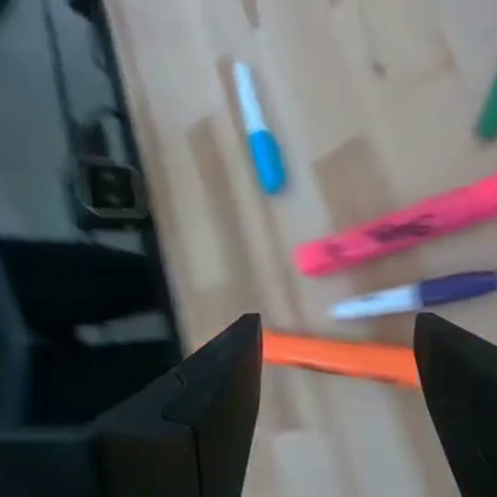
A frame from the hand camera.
The purple-capped marker near 467,285 sits toward which compass direction, east or west, if this photo was taken with the camera level and looking north? -> east
If the orange marker near 384,363 is nudged a bit to the right in the camera view, does the horizontal gap between it and the purple-capped marker near 467,285 shrink? -> yes
If the hand sits mid-frame, which side of it, left or right, has more room to spare because of the orange marker near 384,363? -> left
